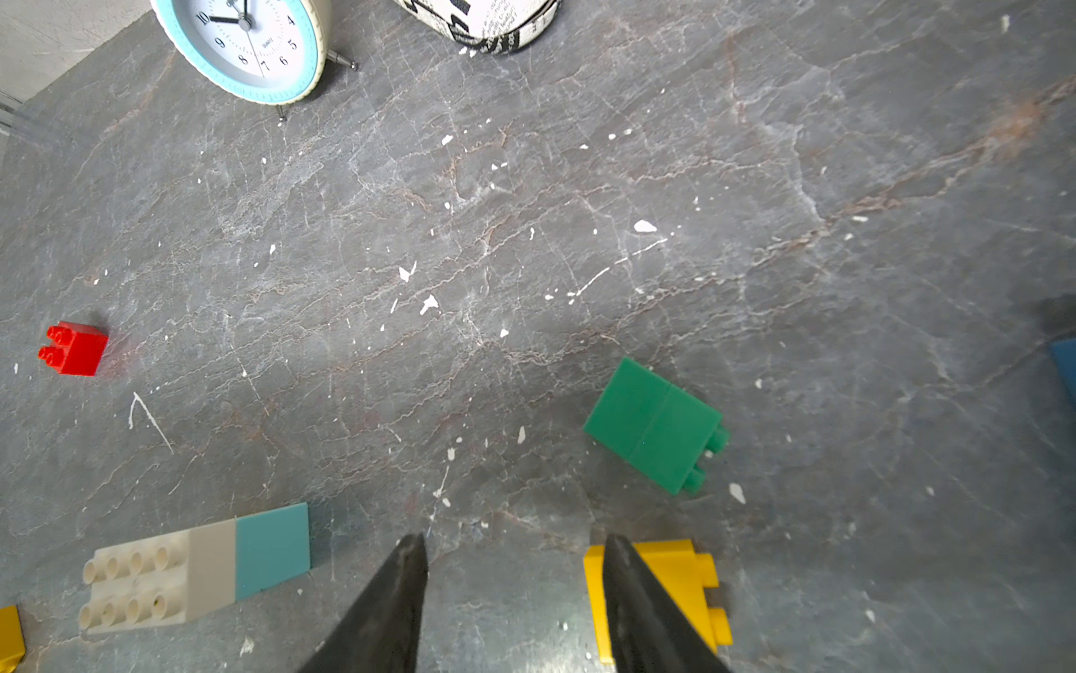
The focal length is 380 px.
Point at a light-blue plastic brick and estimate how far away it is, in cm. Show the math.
Pixel: (272, 549)
Edge pixels: (235, 552), (310, 550)
Size in the image = sqrt((310 - 235)^2 + (552 - 550)^2) = 75 px
Physical size: about 3.5 cm
Depth = focal length * physical size / size in the image = 380 * 3.5 / 75 = 17.7 cm
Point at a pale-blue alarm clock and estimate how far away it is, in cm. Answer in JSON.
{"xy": [251, 41], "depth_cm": 22.2}
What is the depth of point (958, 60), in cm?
13.6
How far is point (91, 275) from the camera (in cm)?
32.9
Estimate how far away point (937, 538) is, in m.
0.12
